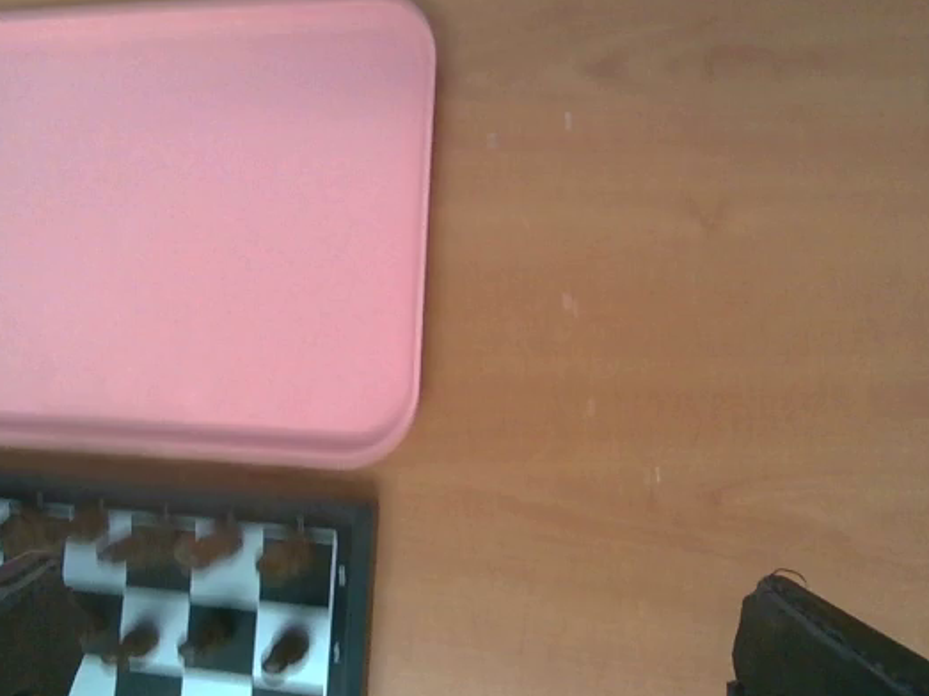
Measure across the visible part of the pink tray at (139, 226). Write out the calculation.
True span ≈ 22.6 cm
Edges: (121, 450), (144, 7)
Span in pixels = sqrt((144 - 121)^2 + (450 - 7)^2) = 444 px
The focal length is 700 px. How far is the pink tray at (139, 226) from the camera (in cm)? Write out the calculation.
Distance from the camera = focal length * true span / span in pixels = 700 * 22.6 / 444 = 35.6 cm
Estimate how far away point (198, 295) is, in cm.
33.5
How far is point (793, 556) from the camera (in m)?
0.280
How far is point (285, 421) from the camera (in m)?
0.320
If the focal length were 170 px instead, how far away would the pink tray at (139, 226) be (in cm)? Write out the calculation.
Distance from the camera = focal length * true span / span in pixels = 170 * 22.6 / 444 = 8.7 cm
